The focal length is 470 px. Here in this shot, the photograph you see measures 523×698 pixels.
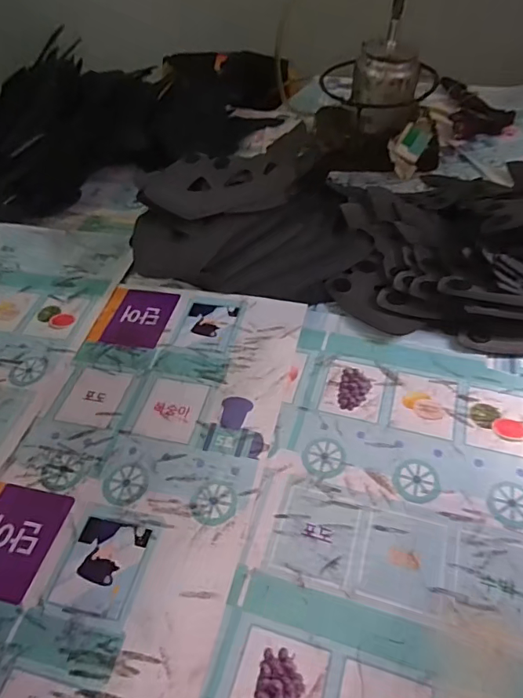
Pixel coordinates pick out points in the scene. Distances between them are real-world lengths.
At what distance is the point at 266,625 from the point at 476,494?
7.99 inches

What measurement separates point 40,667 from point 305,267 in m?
0.459

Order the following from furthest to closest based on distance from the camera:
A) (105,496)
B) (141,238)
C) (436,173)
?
(436,173), (141,238), (105,496)

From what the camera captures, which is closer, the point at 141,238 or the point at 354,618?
the point at 354,618

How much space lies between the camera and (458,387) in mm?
467

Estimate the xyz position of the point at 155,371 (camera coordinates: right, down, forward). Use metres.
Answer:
(-0.113, 0.023, 0.513)

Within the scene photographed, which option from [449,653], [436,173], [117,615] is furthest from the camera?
[436,173]

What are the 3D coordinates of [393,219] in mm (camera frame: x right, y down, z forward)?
(170, -168, 587)

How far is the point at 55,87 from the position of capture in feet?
2.428

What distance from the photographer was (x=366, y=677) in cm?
32.7

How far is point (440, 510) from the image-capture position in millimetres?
392

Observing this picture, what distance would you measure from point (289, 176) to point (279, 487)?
0.392 meters

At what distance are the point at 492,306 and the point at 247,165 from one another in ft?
1.160

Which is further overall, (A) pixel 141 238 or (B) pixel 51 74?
(B) pixel 51 74

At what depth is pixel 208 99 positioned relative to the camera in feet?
2.894

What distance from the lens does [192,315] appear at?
55.4 centimetres

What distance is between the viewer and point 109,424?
0.477 m

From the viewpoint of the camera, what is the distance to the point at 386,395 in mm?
468

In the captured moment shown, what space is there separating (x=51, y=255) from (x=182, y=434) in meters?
0.371

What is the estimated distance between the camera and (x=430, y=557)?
0.369 m

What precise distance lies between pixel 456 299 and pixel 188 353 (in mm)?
301

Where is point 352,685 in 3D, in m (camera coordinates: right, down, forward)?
(0.063, 0.231, 0.324)
